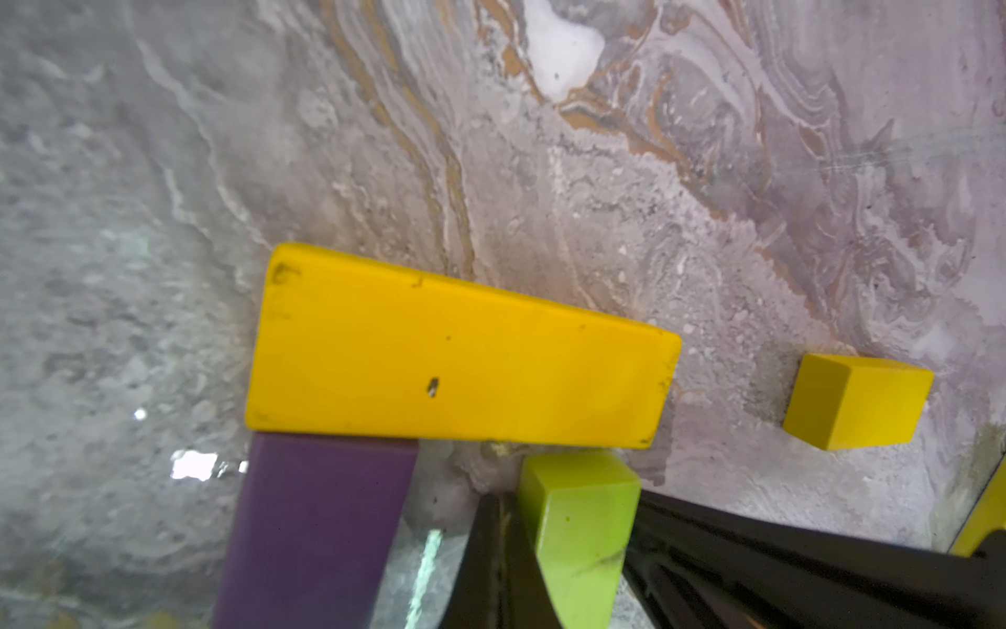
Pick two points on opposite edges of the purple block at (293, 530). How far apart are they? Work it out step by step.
Real size ≈ 2.8 cm
Opposite edges: (234, 517), (389, 551)
Size in pixels = √((389 - 234)² + (551 - 517)²) = 159 px
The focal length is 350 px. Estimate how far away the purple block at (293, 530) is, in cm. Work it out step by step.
Distance from the camera = focal length × real size / size in pixels = 350 × 2.8 / 159 = 6.2 cm
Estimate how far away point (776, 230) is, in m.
0.114
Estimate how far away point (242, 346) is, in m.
0.069
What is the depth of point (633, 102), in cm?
8.8
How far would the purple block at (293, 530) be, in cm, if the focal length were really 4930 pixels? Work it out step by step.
Distance from the camera = focal length × real size / size in pixels = 4930 × 2.8 / 159 = 86.8 cm
